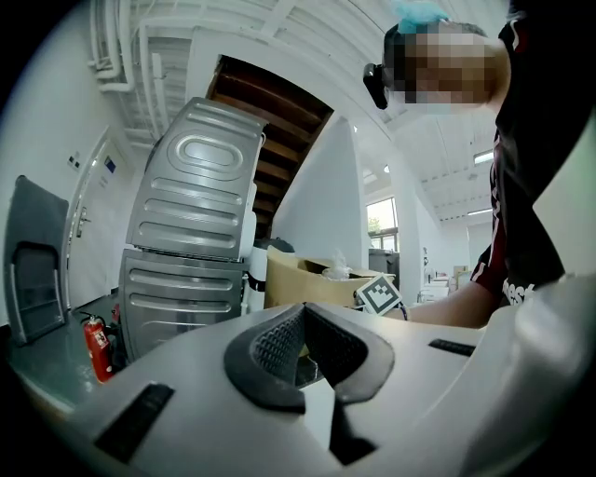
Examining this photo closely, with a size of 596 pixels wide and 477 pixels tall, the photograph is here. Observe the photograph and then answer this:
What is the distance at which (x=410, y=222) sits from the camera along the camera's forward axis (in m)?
1.387

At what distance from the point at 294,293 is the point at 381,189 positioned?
400.4 centimetres

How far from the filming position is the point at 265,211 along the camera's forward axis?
6.944ft

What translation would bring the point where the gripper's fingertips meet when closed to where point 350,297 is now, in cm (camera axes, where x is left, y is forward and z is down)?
(-19.3, 40.4, 19.3)

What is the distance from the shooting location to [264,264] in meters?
1.258

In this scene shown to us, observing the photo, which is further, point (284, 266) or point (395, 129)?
point (395, 129)

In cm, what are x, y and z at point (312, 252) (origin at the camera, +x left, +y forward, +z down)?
(-13.1, 146.0, 18.0)

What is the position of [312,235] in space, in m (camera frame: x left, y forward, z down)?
(-0.135, 1.512, -0.006)

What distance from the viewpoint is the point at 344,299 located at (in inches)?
19.74

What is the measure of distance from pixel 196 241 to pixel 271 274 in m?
0.417

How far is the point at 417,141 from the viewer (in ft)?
4.749

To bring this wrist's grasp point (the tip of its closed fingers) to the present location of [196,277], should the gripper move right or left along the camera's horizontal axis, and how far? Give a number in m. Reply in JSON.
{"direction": "left", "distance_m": 0.411}

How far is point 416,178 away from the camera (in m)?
2.229

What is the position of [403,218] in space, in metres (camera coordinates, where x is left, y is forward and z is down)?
(-1.245, 1.460, -0.209)

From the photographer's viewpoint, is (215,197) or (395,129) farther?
(395,129)

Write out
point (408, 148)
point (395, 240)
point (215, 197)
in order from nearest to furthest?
1. point (215, 197)
2. point (408, 148)
3. point (395, 240)

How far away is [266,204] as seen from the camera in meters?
2.053

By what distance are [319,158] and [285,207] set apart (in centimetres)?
91.0

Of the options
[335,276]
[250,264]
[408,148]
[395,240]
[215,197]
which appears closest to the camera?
[215,197]

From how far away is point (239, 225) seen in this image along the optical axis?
0.592 metres

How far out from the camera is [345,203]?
1.168 metres

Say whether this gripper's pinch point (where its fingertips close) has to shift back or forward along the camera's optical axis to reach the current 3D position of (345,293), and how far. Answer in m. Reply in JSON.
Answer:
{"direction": "forward", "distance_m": 0.397}

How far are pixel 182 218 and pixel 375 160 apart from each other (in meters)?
3.035

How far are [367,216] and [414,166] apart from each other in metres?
2.061

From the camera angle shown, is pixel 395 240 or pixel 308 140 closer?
pixel 308 140

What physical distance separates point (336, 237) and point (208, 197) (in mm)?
1003

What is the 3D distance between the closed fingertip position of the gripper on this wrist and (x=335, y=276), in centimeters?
60.6
